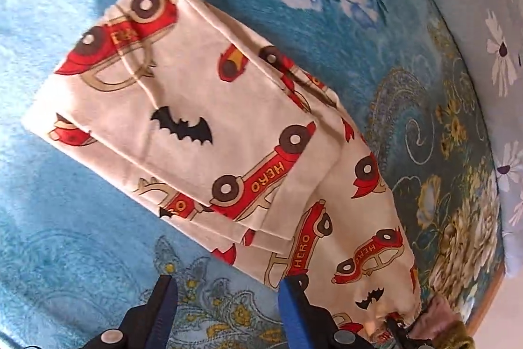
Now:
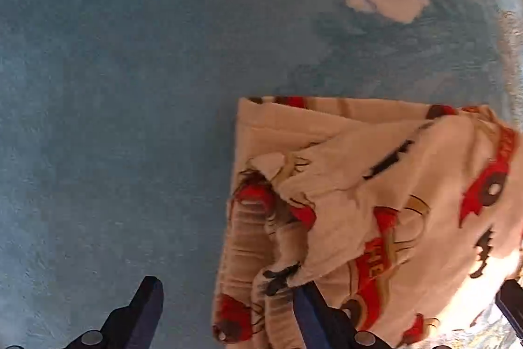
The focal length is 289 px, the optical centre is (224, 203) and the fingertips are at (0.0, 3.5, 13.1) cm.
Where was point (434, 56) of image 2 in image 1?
[299, 33]
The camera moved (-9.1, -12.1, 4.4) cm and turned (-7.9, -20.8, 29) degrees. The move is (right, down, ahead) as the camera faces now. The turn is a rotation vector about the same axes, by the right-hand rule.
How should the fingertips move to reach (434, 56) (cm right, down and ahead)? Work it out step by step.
In image 1: (299, 33)
Lens distortion: significant, but it mostly cancels in the depth
Corrected for the turn = (299, 33) rotated by (7.9, 20.8, -29) degrees = (304, -99)
Disparity in y = -99 - 56 = -155 px
Pixels from centre = -99 - 203 = -302 px
Depth = (focal length · move down - pixels from centre · move ahead) / disparity = (289 · (-12.1) - (-302) · 4.4) / (-155) = (-3496.9 - (-1328.8)) / (-155) = -2168.1 / (-155) = 14.0 cm
Right of the camera ≈ 14.5 cm
Down from the camera ≈ -10.2 cm
Offset = (right, down, depth) - fingertips = (14.5, -10.2, 14.0) - (0.0, 3.5, 13.1) = (14.5, -13.7, 0.9) cm
Between the fingers? no
